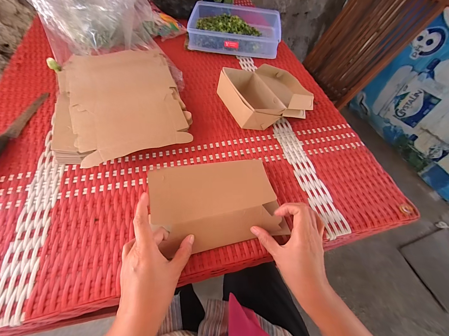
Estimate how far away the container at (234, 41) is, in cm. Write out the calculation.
Edges: (187, 25), (281, 35)
True size ≈ 30.7 cm
Size in the image = √((281 - 187)² + (35 - 25)²) = 95 px
Focal length ≈ 190 px
Depth = focal length · true size / size in the image = 190 · 30.7 / 95 = 61.4 cm
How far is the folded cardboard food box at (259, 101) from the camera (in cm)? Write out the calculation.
Edges: (217, 94), (313, 94)
True size ≈ 22.1 cm
Size in the image = 313 - 217 = 96 px
Depth = focal length · true size / size in the image = 190 · 22.1 / 96 = 43.7 cm
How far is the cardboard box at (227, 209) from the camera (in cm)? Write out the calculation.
Edges: (149, 218), (274, 192)
True size ≈ 20.7 cm
Size in the image = √((274 - 149)² + (218 - 192)²) = 128 px
Depth = focal length · true size / size in the image = 190 · 20.7 / 128 = 30.7 cm
